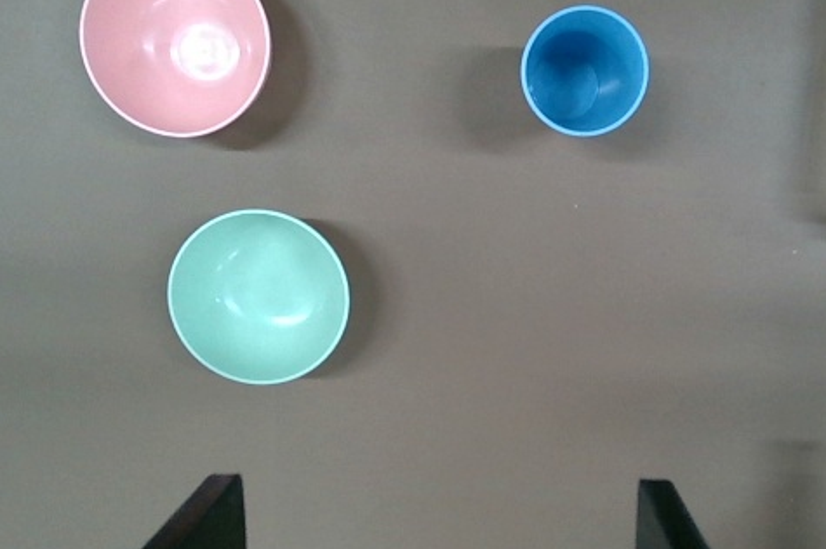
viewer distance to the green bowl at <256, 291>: 22.0 in.
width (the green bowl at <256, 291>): 5.4 in.
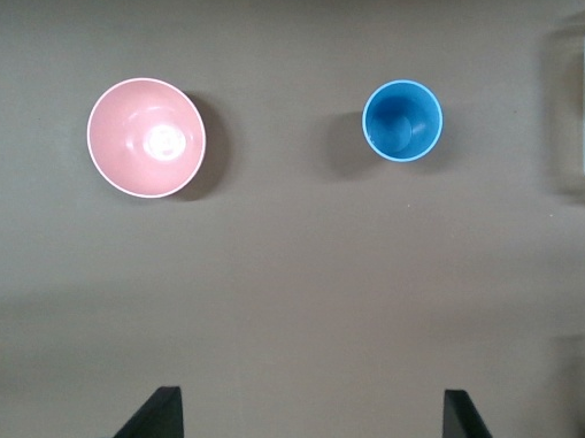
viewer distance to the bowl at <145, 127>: 21.5 in.
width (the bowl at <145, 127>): 5.2 in.
